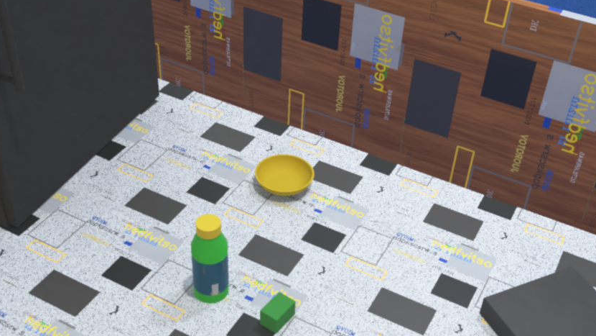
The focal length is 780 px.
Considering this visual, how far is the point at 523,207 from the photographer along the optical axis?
150.2cm

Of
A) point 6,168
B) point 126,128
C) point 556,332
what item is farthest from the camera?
point 126,128

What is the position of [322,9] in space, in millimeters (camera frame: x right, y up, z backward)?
(46, 301, -1478)

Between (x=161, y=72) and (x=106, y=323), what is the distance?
37.02 inches

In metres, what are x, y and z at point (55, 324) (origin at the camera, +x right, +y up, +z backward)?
(-0.294, -0.189, -0.941)

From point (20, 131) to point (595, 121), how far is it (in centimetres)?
92.9

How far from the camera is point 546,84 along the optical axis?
1.337 meters

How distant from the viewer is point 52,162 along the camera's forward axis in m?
1.092

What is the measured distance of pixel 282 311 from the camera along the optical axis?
36.98 inches

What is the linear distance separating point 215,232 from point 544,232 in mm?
486

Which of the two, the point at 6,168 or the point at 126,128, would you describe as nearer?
the point at 6,168

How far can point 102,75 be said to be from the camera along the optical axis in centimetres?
114.6

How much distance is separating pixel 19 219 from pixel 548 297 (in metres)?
0.706

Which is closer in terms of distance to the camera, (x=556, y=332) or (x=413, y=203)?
(x=556, y=332)

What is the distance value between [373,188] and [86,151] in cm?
43.4

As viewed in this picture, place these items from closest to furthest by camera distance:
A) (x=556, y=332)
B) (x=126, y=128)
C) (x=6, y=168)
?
(x=556, y=332), (x=6, y=168), (x=126, y=128)

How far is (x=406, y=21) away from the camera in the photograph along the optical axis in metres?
1.403

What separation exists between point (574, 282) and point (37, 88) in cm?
73.7

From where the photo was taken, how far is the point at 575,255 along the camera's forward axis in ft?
3.507

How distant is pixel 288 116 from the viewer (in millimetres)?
1673

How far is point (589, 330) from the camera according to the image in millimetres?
928

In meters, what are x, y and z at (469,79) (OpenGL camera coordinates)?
(0.311, 0.160, -1.404)
